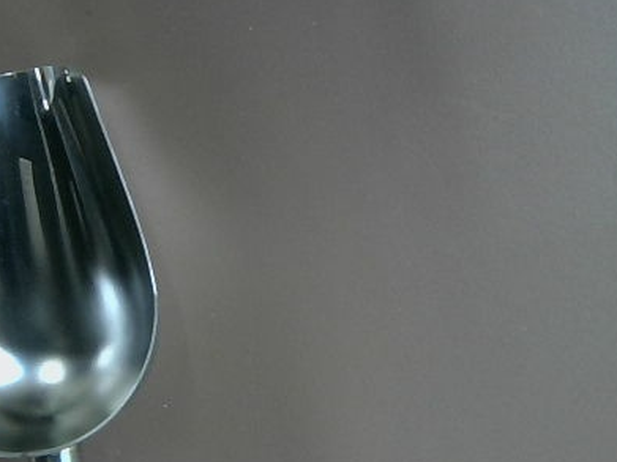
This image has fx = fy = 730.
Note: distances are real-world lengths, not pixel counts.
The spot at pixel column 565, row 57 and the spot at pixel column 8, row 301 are 23 centimetres apart.
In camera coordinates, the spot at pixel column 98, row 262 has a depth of 28 centimetres.
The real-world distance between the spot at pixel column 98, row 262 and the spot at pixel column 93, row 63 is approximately 8 centimetres.
